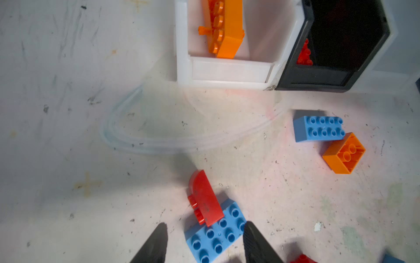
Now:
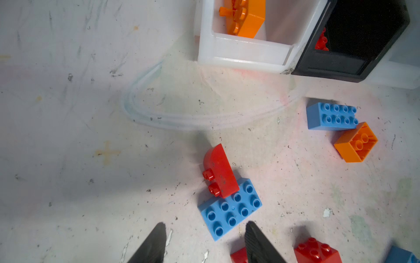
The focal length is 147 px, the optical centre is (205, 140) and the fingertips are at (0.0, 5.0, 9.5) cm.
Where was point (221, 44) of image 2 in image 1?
[200, 67]
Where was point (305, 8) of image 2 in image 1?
[283, 27]
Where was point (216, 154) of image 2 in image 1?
[198, 181]
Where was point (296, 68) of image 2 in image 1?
[279, 84]
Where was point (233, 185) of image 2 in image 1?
[217, 212]
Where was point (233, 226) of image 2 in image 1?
[219, 254]
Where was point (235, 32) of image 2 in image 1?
[214, 52]
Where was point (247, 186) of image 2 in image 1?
[233, 210]
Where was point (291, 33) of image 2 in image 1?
[272, 50]
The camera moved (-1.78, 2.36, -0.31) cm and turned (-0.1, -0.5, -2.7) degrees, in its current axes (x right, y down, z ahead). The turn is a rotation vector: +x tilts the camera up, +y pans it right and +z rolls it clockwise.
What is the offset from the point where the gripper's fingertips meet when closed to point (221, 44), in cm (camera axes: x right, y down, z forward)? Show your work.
Same point in image 1: (200, 67)
Lens distortion: small, but non-square pixels can throw off triangulation
Estimated depth ~ 15.4 cm
Right of the camera ~ 1.7 cm
Down from the camera ~ -9.4 cm
From the fingertips = (right, down, depth) - fingertips = (1.7, -9.4, 15.4) - (0.0, 5.0, 9.5) = (1.7, -14.4, 5.9) cm
Would the fingertips close on that exact spot? no
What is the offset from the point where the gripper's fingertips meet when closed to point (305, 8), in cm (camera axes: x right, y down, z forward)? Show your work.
Same point in image 1: (283, 27)
Lens distortion: small, but non-square pixels can throw off triangulation
Estimated depth ~ 15.7 cm
Right of the camera ~ 10.7 cm
Down from the camera ~ -13.2 cm
From the fingertips = (right, down, depth) - fingertips = (10.7, -13.2, 15.7) - (0.0, 5.0, 9.5) = (10.7, -18.2, 6.2) cm
Would the fingertips close on that exact spot? no
